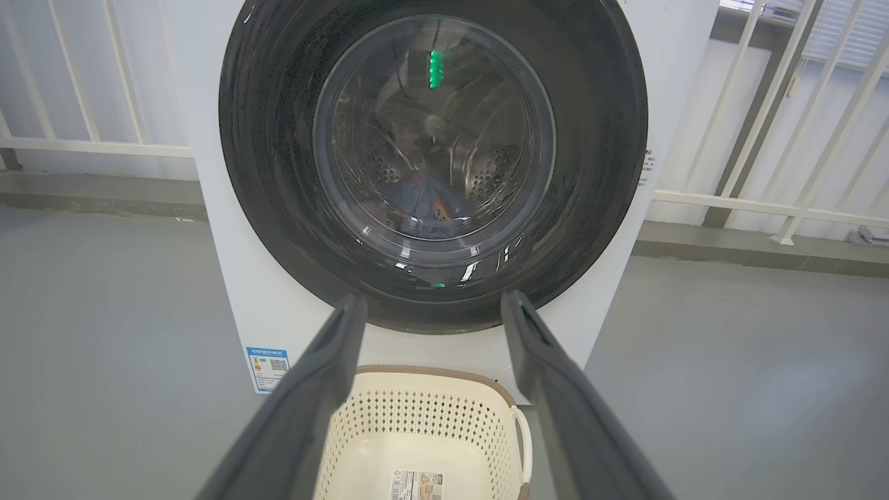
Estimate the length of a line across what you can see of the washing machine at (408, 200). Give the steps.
True size ≈ 56.7 cm
Opposite edges: (205, 200), (649, 200)
Size in pixels = 649 - 205 = 444 px
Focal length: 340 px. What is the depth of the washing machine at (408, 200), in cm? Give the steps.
Depth = focal length × true size / size in pixels = 340 × 56.7 / 444 = 43.4 cm
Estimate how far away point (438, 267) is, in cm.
48.0
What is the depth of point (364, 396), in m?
0.541
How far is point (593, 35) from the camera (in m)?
0.318
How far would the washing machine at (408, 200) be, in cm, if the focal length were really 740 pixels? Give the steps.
Depth = focal length × true size / size in pixels = 740 × 56.7 / 444 = 94.5 cm
